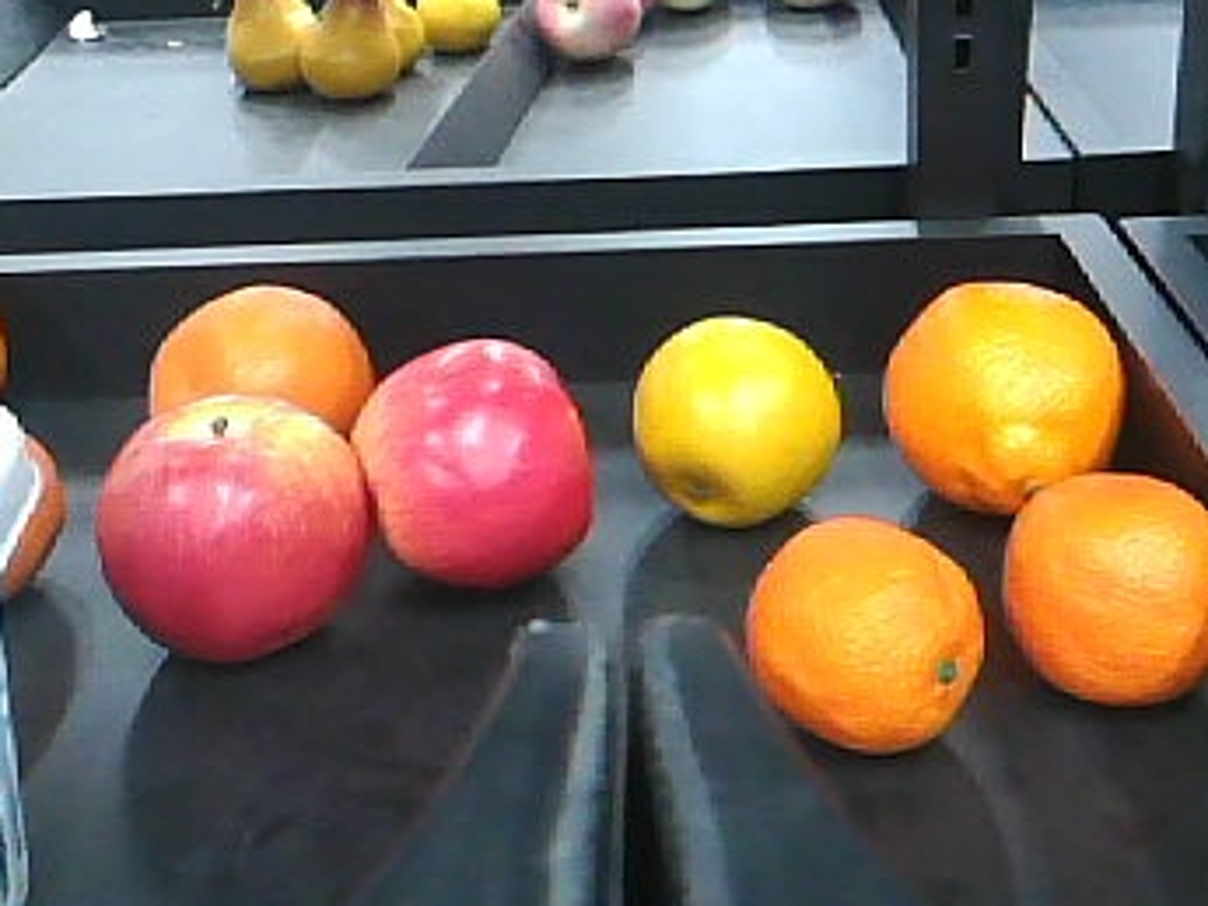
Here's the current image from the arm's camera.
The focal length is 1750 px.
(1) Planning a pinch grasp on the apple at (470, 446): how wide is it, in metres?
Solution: 0.078 m
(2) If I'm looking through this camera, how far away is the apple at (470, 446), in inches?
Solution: 24.4 in
